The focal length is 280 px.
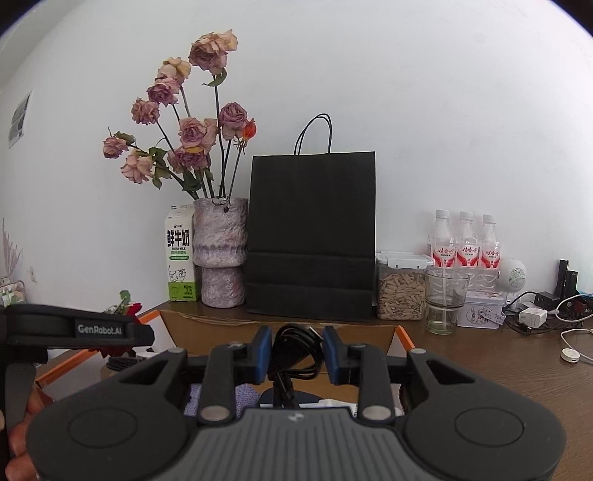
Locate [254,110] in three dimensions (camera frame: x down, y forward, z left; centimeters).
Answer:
(-39.2, 60.6, 10.8)

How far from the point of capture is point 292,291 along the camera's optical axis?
54.7 cm

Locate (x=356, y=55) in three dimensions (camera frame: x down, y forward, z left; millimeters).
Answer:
(-530, 528, -148)

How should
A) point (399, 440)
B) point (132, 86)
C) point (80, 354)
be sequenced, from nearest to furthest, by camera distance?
point (399, 440) < point (80, 354) < point (132, 86)

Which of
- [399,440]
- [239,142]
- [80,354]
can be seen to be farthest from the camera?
[239,142]

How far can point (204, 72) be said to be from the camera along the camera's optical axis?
0.61m

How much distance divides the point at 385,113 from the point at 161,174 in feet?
1.72

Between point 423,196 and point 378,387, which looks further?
point 423,196

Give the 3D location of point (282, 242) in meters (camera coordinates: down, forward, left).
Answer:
(-0.049, 0.542, 0.029)

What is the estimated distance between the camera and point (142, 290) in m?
0.78

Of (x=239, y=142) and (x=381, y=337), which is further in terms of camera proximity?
(x=239, y=142)

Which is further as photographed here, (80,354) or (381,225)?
(381,225)

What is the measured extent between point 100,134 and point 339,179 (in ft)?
2.87

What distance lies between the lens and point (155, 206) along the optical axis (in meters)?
0.71

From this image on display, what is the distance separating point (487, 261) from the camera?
0.51 m

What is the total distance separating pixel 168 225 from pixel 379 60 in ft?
2.18

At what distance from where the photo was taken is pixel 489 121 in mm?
489

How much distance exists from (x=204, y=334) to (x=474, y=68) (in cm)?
86.2

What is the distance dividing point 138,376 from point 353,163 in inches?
19.64

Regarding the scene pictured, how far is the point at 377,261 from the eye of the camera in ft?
1.69

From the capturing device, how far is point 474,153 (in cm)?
51.7

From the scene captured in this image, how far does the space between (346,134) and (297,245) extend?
288 millimetres

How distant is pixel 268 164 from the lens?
1.753 feet
